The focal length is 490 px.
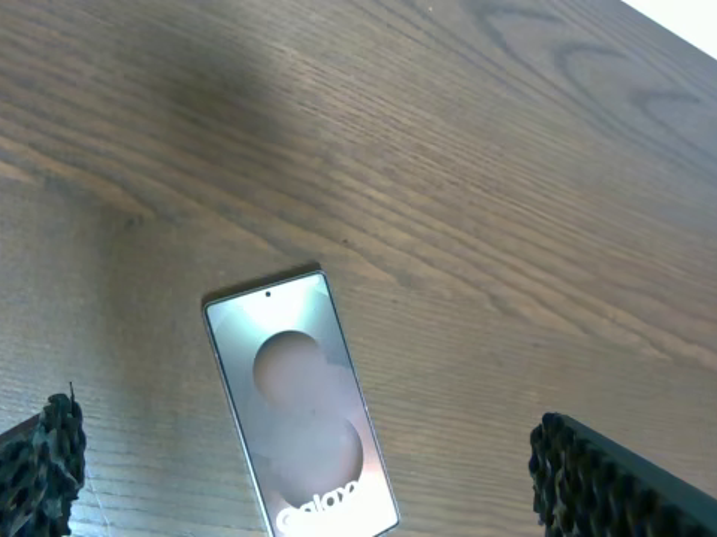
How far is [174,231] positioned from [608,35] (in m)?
0.466

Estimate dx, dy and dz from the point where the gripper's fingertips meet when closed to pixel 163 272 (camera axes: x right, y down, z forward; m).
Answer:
(-0.102, -0.032, 0.171)

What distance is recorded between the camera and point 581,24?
1.572 feet

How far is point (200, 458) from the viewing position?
0.260 metres

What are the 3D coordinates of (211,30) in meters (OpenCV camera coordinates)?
(-0.094, -0.152, 0.302)

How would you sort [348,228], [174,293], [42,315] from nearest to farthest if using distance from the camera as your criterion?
[42,315] < [174,293] < [348,228]

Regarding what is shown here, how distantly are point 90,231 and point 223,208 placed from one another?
0.246ft

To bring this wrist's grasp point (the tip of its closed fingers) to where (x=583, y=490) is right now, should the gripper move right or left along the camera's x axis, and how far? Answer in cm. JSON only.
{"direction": "right", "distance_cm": 4.7}

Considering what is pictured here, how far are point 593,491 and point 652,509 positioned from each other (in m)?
0.014

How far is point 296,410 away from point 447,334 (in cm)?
12.4

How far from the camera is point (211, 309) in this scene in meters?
0.267

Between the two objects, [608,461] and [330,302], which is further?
[330,302]

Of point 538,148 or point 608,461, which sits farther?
point 538,148

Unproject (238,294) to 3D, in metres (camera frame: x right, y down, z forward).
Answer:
(-0.070, 0.015, 0.275)

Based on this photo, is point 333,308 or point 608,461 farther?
point 333,308

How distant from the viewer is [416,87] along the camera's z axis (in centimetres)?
37.1

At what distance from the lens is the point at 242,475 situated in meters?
0.269

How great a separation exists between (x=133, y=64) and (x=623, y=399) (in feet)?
1.460

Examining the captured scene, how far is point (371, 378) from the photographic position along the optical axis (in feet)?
1.034

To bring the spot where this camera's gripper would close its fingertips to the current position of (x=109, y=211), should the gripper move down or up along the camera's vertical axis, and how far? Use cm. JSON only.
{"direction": "up", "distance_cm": 6.6}

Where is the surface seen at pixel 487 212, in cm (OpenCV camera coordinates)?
(9.9, -4.3, 38.4)

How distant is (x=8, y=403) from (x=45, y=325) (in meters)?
0.040

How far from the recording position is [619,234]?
0.452 meters

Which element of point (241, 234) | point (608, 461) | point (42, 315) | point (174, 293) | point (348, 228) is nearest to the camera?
point (608, 461)

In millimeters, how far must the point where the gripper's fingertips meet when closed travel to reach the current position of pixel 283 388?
192

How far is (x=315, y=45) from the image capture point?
13.24 inches

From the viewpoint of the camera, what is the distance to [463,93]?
0.393m
